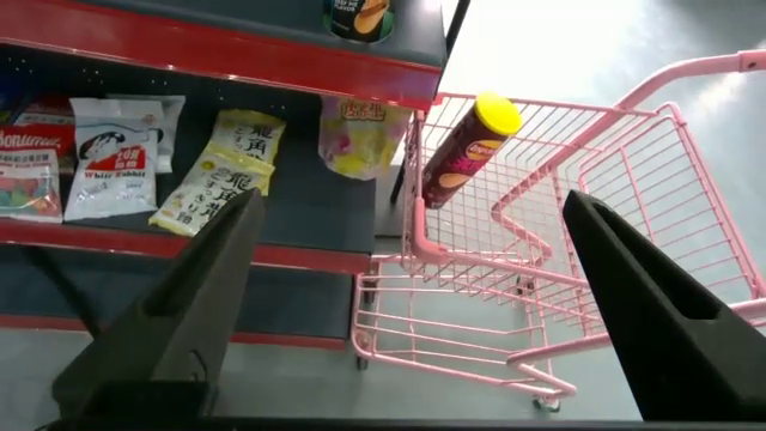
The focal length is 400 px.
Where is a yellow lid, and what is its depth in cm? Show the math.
Location: (498, 114)
Edge pixels: (476, 103), (519, 125)
Span in pixels = √((519 - 476)² + (125 - 103)²) = 48 px
Real span ≈ 6.2 cm
Distance = focal length × real span / span in pixels = 400 × 6.2 / 48 = 51.7 cm
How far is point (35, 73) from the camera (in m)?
0.725
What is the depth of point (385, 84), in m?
0.349
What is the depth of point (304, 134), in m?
0.796
